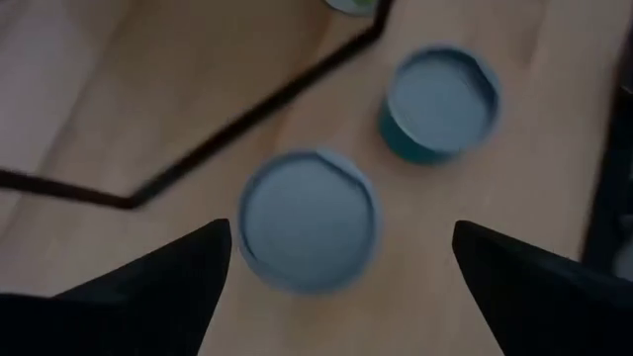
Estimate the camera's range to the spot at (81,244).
19.6 cm
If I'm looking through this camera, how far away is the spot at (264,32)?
22.6 cm
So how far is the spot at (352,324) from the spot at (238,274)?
7.4 cm
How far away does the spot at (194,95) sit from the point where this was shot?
21.6 cm
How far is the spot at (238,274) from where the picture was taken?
19.3 cm
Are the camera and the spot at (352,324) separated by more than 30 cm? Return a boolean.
false
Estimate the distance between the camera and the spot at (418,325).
18.8 cm
